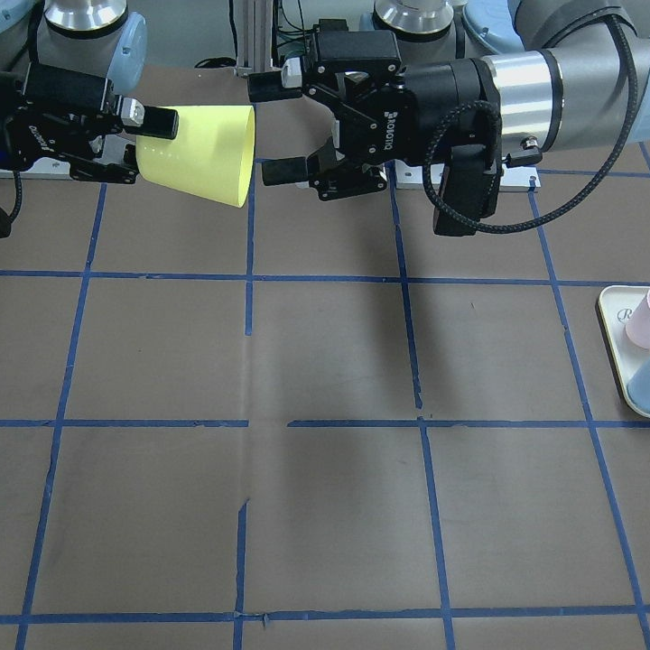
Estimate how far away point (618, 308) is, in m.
0.97
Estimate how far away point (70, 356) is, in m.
0.89
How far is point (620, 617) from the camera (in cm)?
75.0
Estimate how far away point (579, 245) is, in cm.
103.2
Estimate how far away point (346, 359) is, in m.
0.90
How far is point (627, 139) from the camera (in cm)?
47.4
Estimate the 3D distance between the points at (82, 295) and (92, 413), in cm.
19.6
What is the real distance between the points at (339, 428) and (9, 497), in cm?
43.2
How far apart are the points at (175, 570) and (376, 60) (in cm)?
60.7
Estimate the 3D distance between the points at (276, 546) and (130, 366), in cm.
32.3
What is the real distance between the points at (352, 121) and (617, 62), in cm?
19.1
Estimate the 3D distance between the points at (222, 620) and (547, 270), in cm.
70.2
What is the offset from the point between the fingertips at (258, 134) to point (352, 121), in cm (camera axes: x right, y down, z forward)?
7.0, -0.1, -2.7
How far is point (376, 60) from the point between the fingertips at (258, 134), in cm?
11.1
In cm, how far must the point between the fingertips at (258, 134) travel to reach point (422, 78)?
12.9
